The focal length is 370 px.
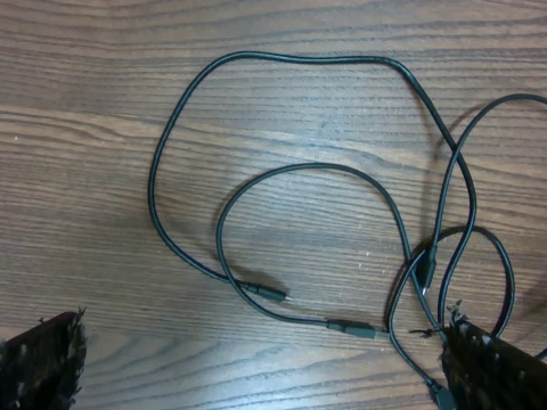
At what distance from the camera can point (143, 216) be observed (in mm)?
274

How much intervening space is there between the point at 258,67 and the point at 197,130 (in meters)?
0.065

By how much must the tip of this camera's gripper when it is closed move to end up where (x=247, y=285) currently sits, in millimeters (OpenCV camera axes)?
(-18, 28, 189)

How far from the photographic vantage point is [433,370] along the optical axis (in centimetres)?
30.7

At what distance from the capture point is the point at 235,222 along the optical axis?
281mm

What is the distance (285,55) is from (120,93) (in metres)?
0.124

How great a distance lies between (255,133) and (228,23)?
0.083 m

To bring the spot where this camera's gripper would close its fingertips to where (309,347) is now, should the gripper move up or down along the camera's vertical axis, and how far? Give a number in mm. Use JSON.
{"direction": "down", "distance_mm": 80}

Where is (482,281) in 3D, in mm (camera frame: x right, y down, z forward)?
(172, 63, 305)

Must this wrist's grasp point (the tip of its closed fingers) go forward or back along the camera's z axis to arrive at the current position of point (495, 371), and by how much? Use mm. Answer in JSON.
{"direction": "back", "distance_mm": 20}

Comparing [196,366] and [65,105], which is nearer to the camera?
[65,105]

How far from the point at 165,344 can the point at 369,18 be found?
0.293 meters

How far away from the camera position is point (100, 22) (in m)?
0.261

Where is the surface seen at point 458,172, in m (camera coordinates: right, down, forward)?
(0.148, -0.026, 0.297)

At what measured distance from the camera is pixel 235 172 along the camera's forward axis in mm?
278

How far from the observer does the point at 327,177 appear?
0.937 ft

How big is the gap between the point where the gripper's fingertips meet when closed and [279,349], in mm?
212

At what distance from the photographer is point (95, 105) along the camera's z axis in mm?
265

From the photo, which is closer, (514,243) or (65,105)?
(65,105)

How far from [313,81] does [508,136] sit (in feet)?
0.540

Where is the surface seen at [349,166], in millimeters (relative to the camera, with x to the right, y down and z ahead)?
(58, -29, 287)

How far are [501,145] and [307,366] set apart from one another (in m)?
0.237

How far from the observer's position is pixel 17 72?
10.16 inches

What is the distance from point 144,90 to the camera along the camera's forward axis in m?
0.267
